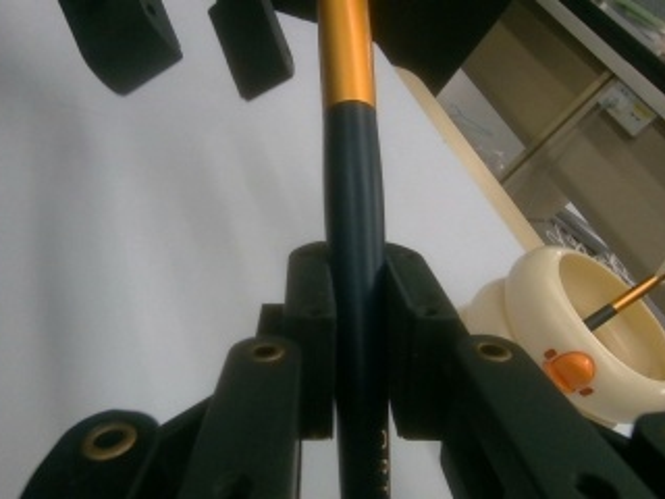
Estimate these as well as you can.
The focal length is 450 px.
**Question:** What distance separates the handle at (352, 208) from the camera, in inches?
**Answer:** Its depth is about 3.4 in.

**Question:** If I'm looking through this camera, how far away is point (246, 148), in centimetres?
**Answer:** Looks like 34.3 cm.

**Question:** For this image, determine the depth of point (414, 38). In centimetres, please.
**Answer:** Estimated at 125.6 cm.

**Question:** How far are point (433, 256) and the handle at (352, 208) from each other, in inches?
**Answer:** The distance is about 11.9 in.

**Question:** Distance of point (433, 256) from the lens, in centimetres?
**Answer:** That's 37.9 cm.

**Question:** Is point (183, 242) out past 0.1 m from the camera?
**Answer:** yes

